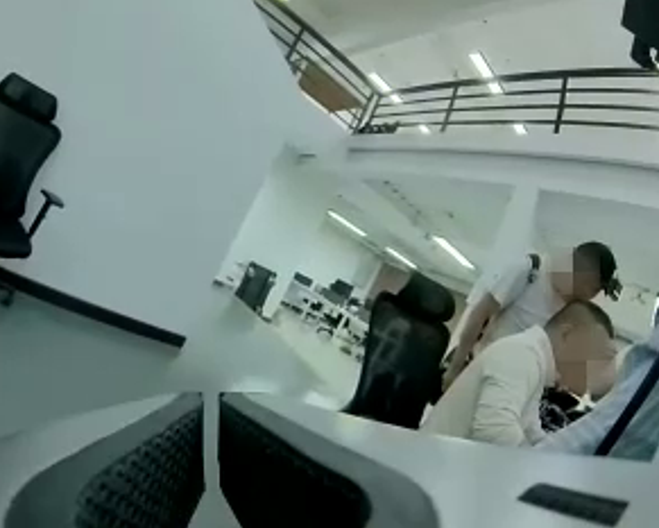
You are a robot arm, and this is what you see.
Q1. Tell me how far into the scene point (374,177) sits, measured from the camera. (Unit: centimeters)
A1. Somewhere near 446.8 cm.

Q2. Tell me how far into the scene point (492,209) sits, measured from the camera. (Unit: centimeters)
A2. Somewhere near 452.0 cm.

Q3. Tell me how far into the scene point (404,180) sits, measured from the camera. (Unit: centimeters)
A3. Somewhere near 420.3 cm.

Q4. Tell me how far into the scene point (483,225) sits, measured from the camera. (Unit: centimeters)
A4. Somewhere near 518.1 cm.

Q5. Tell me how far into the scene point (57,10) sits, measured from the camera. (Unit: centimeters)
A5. Somewhere near 109.4 cm.

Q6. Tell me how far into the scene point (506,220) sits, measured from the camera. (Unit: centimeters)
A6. Somewhere near 282.0 cm.

